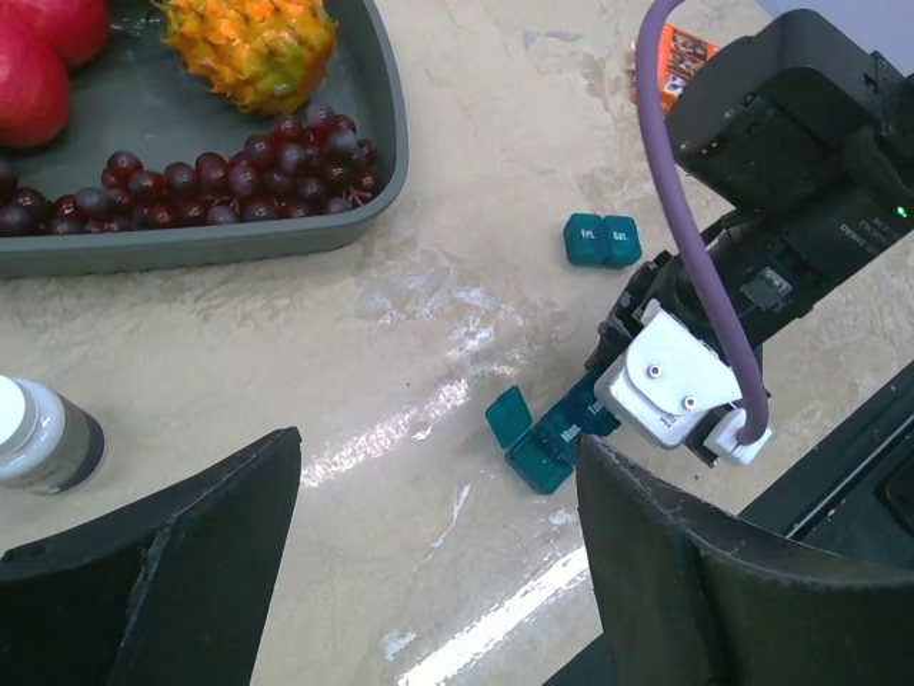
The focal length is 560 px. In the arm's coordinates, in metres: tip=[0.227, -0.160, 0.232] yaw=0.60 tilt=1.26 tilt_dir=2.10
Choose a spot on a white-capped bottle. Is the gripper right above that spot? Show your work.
White-capped bottle: pixel (52, 442)
Spot straight below the gripper: (377, 525)
Offset right in the image ≈ -0.163 m
Offset up in the image ≈ 0.028 m
Image right, in the arm's axes = (cos(yaw), sin(yaw)) = (cos(0.60), sin(0.60)) = (0.825, 0.565)
Image up, in the arm's axes = (-sin(yaw), cos(yaw)) = (-0.565, 0.825)
Move = offset right × image right + offset up × image up = -0.163 × (0.825, 0.565) + 0.028 × (-0.565, 0.825) = (-0.150, -0.069) m
New position = tip + move = (0.227, -0.160) + (-0.150, -0.069) = (0.077, -0.229) m
Length of the move = √((-0.150)² + (-0.069)²) = 0.165 m
Lined up (within 0.02 m)? 0.165 ≥ 0.02, so no
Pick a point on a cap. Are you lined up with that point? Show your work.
Cap: pixel (17, 403)
Spot straight below the gripper: (377, 525)
Offset right in the image ≈ -0.169 m
Offset up in the image ≈ 0.039 m
Image right, in the arm's axes = (cos(yaw), sin(yaw)) = (cos(0.60), sin(0.60)) = (0.825, 0.565)
Image up, in the arm's axes = (-sin(yaw), cos(yaw)) = (-0.565, 0.825)
Move = offset right × image right + offset up × image up = -0.169 × (0.825, 0.565) + 0.039 × (-0.565, 0.825) = (-0.161, -0.063) m
New position = tip + move = (0.227, -0.160) + (-0.161, -0.063) = (0.066, -0.223) m
Length of the move = √((-0.161)² + (-0.063)²) = 0.173 m
Lined up (within 0.02 m)? 0.173 ≥ 0.02, so no
